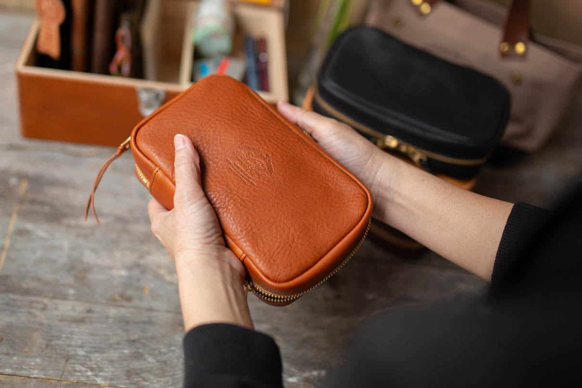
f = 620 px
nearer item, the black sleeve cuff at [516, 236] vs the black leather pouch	the black sleeve cuff
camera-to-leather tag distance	27.2in
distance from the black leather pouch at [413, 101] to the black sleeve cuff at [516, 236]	7.9in
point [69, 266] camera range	25.3in
